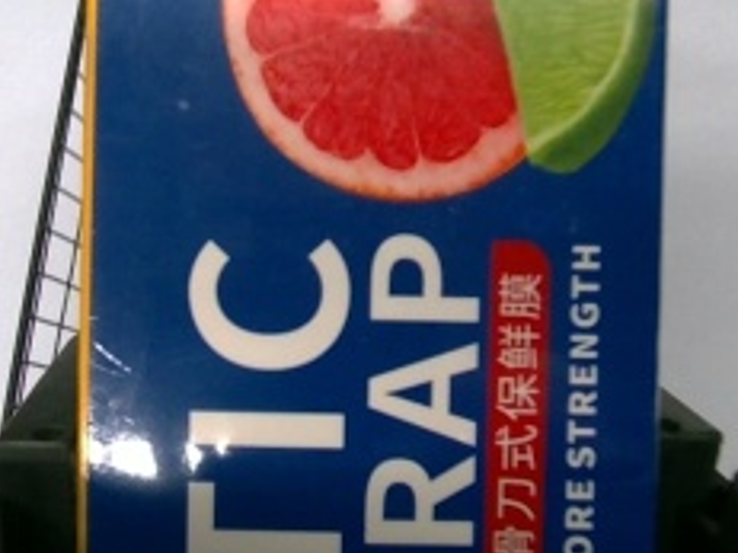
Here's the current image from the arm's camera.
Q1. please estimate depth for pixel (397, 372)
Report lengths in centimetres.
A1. Approx. 5.7 centimetres.

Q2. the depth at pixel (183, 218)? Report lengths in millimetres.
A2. Approx. 56 millimetres.

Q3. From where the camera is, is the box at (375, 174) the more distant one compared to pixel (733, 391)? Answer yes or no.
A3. No.

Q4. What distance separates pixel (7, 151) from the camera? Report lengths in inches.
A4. Approx. 11.6 inches.

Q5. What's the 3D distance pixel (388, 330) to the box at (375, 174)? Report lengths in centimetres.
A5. Approx. 1.3 centimetres.

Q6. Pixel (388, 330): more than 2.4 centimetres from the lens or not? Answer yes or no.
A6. Yes.

